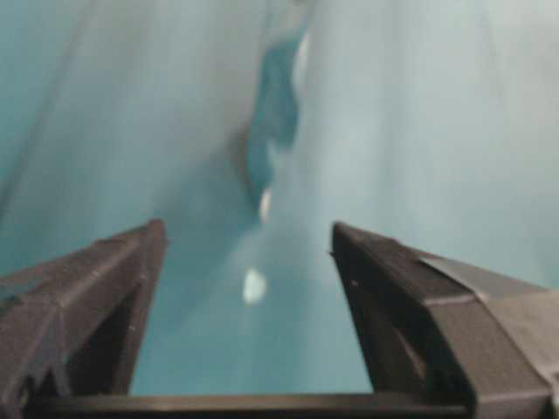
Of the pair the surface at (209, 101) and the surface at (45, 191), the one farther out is the surface at (209, 101).
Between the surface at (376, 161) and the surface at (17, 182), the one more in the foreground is the surface at (17, 182).
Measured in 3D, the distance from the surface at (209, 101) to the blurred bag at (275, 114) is 63mm.
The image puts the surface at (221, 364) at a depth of 284mm.
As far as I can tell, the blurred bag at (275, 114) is 333mm from the camera.
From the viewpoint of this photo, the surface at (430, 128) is 399mm away.
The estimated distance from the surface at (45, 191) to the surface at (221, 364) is 142mm.
